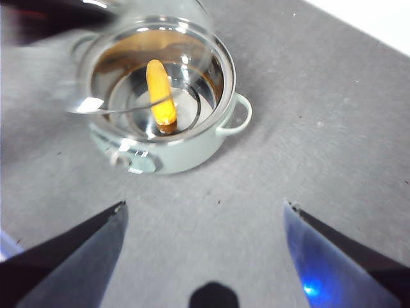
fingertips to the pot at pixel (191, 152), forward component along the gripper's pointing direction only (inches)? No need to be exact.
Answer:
Roughly 11 in.
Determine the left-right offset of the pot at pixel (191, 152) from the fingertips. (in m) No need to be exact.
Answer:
That's 0.03 m to the left.
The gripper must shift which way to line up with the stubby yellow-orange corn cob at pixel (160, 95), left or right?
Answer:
Left.
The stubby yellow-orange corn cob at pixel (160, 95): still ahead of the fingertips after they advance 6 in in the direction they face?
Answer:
Yes
